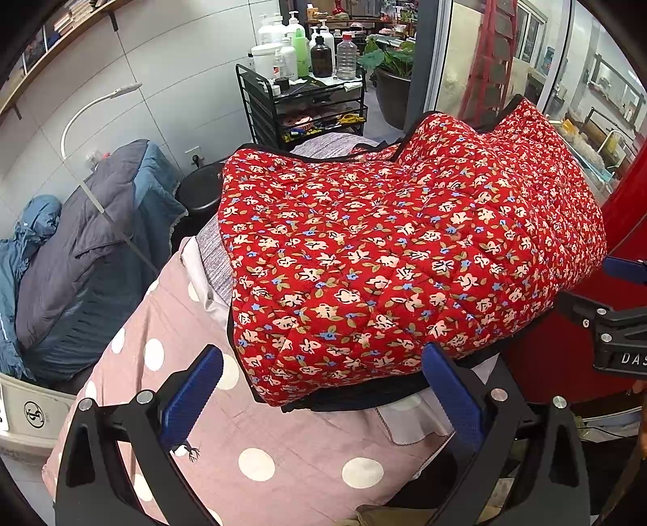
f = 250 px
point <528, 194> distance from viewpoint	7.6 in
Euclidean distance point <268, 257> to point <396, 169>	7.2 in
depth to point <352, 267>	7.7 in
